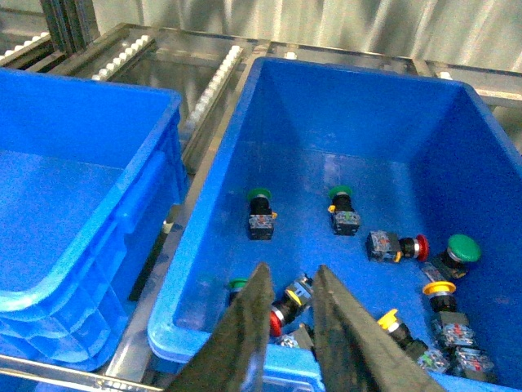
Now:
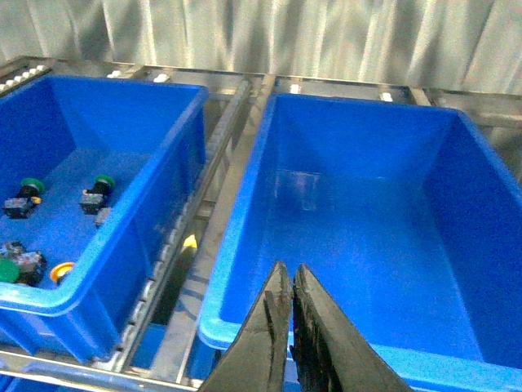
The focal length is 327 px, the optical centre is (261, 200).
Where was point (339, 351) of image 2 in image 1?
on the gripper
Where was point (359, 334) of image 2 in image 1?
on the gripper
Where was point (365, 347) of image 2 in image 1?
on the gripper
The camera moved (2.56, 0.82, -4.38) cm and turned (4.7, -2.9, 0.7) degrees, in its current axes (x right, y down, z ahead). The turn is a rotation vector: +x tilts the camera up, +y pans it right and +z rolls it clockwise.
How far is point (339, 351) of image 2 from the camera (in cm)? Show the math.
Match in image 1: it moves with the camera, so can't triangulate
Depth ≈ 6.6 cm
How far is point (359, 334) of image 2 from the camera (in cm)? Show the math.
Match in image 1: it moves with the camera, so can't triangulate
Depth ≈ 7.1 cm
